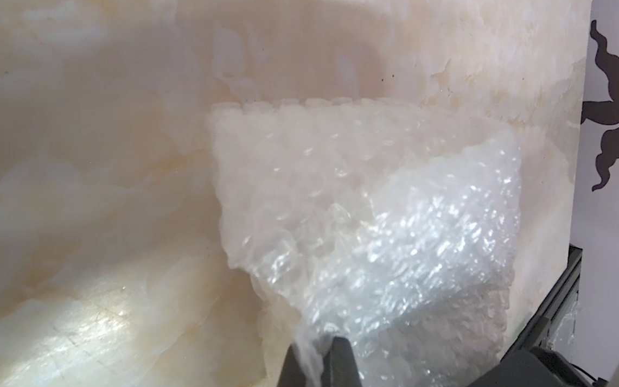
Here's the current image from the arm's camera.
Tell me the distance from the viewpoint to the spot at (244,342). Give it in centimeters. The camera is 15.5cm from the spot at (244,342).
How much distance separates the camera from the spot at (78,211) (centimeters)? About 10.4cm from the camera.
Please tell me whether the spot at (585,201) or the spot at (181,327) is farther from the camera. That's the spot at (585,201).
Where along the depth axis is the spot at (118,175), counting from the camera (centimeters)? Somewhere near 11.0cm.
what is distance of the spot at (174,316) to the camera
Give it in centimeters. Depth: 13.1cm.
